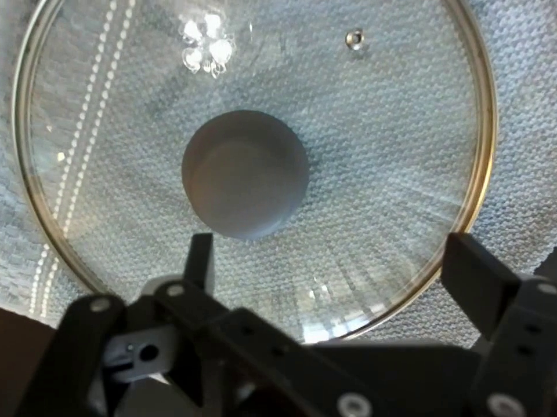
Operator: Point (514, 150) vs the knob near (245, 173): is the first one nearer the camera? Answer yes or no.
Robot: No
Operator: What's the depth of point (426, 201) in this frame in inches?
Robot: 10.1
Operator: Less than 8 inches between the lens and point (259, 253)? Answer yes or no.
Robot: No
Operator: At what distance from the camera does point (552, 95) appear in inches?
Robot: 9.3
